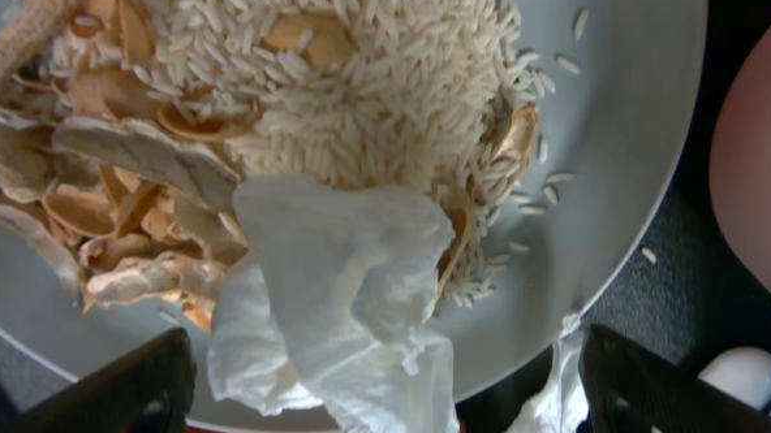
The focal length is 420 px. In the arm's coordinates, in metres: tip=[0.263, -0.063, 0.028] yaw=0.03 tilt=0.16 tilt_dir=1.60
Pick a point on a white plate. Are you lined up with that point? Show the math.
White plate: pixel (616, 113)
Going straight down, the gripper lands at: (386, 349)
Offset right in the picture ≈ 0.057 m
Offset up in the picture ≈ 0.050 m
Picture right, in the arm's axes = (cos(yaw), sin(yaw)) = (cos(0.03), sin(0.03)) = (1.000, 0.030)
Picture up, in the arm's axes = (-sin(yaw), cos(yaw)) = (-0.030, 1.000)
Move = offset right · picture right + offset up · picture up = 0.057 · (1.000, 0.030) + 0.050 · (-0.030, 1.000) = (0.056, 0.052) m
Goal = tip + move = (0.263, -0.063) + (0.056, 0.052) = (0.319, -0.011) m
Length of the move = √(0.056² + 0.052²) = 0.076 m
Lined up (within 0.02 m)? 0.076 ≥ 0.02, so no
